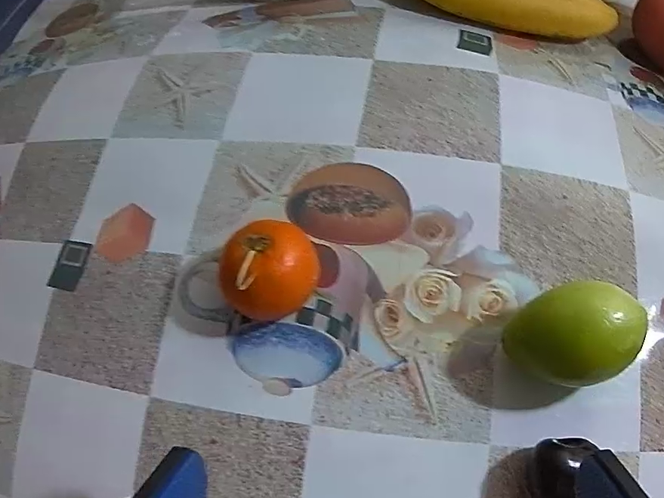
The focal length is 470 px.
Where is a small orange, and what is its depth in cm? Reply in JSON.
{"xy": [269, 260], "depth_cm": 15.3}
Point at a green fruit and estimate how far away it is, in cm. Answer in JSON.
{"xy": [579, 332], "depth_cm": 14.7}
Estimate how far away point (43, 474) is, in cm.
15.1
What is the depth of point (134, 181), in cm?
19.5
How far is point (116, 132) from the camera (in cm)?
20.2
